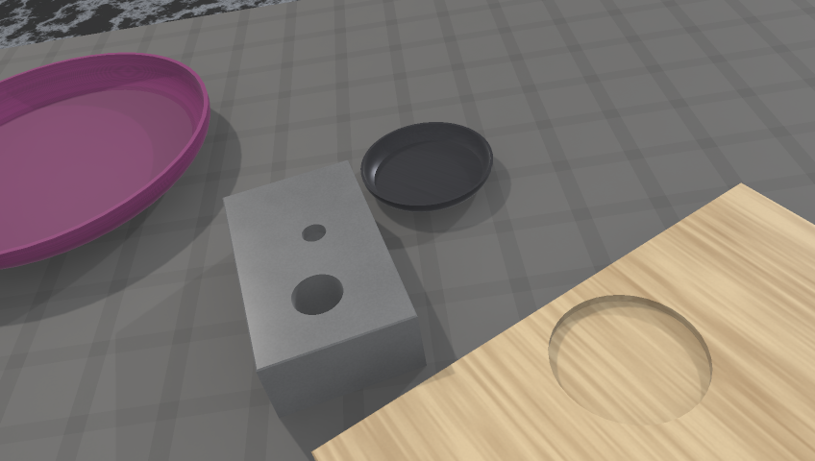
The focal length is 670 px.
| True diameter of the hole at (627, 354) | 4.9 centimeters |
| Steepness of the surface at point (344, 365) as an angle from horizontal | 90 deg |
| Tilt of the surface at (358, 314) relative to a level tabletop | 0 deg |
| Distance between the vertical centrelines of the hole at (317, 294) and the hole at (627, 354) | 10.0 centimeters |
